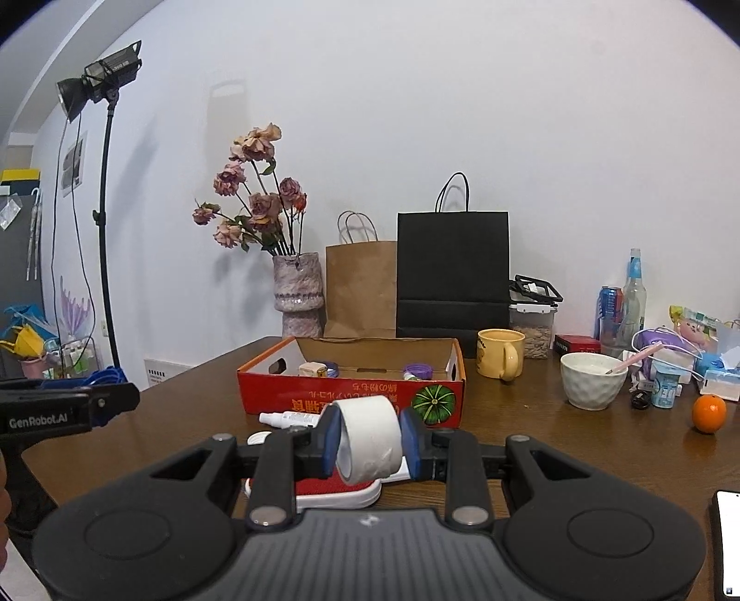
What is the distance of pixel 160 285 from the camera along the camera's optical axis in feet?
3.88

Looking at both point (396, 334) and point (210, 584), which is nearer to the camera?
point (210, 584)

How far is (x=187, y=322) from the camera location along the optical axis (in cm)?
117.2

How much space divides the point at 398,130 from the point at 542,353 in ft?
2.16

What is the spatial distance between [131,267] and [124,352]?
17.36 inches

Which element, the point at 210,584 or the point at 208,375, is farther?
the point at 208,375

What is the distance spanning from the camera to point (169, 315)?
1.20 meters

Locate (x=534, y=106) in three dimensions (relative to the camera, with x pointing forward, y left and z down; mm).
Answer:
(656, -409, -573)

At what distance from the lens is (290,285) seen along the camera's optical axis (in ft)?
2.76

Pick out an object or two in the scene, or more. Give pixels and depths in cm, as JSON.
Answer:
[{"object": "tape roll", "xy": [368, 442], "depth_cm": 12.2}]

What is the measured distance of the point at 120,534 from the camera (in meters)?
0.04

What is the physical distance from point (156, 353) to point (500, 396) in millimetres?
1371

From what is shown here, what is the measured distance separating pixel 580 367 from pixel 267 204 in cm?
72.1

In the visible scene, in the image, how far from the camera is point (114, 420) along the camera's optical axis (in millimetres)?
446

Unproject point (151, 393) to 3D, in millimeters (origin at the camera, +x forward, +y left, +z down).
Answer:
(563, 428, 116)

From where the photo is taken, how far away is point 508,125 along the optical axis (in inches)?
27.29

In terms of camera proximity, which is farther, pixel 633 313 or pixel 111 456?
pixel 633 313

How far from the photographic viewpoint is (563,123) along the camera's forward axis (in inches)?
25.30
